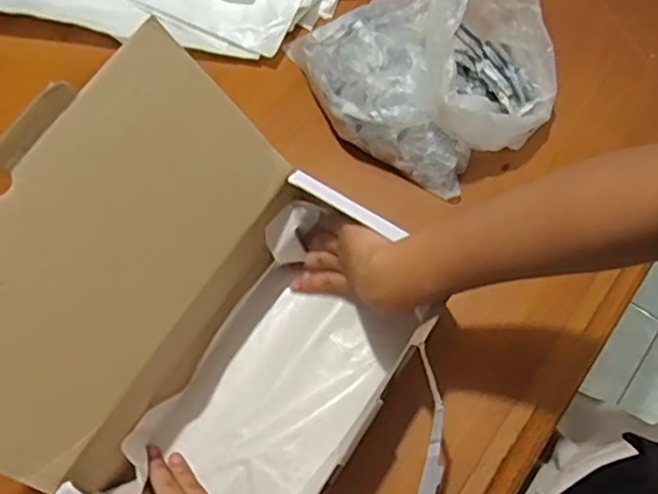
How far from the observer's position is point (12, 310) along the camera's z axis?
402mm

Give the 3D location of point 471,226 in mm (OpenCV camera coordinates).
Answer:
(88, -12, 385)

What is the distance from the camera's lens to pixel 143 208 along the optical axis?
447mm

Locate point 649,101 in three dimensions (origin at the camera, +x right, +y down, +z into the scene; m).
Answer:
(0.322, -0.145, 0.621)

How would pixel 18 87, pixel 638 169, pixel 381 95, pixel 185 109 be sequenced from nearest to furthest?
pixel 638 169 → pixel 185 109 → pixel 381 95 → pixel 18 87

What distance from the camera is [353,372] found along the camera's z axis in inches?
21.06

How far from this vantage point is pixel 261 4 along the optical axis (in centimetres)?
65.3

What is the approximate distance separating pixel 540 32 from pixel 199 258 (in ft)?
1.21

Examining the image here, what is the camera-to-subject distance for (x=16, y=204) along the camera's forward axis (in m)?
0.40

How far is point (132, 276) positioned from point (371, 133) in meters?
0.24

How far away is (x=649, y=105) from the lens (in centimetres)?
62.1

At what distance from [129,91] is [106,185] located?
0.06 meters

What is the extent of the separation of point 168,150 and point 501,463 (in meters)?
0.35

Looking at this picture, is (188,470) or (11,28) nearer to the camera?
(188,470)

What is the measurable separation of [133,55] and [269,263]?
0.19 m

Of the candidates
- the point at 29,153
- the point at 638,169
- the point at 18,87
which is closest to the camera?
the point at 638,169

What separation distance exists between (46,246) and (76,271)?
24 mm

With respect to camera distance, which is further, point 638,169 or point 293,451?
point 293,451

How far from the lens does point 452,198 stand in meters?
0.59

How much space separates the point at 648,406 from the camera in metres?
1.18

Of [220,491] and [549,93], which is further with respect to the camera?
[549,93]

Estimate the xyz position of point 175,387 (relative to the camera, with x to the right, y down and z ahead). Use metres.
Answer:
(-0.117, 0.110, 0.510)

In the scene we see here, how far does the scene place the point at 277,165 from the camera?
494 millimetres
